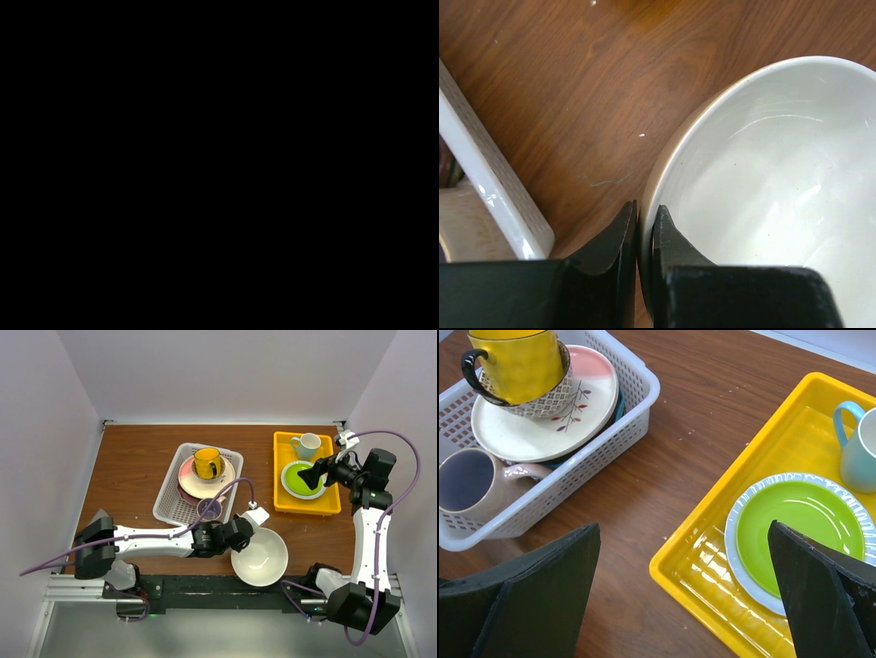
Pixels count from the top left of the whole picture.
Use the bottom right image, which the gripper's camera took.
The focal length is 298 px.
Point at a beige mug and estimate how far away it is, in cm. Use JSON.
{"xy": [473, 485], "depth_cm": 36.8}
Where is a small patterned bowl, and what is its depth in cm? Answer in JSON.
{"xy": [553, 398], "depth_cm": 35.7}
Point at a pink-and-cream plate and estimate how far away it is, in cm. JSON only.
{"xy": [568, 427], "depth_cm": 39.2}
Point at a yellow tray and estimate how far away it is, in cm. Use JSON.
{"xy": [694, 564], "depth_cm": 40.2}
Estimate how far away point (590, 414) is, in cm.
39.7
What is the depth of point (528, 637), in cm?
8.3
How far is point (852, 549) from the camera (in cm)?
35.4
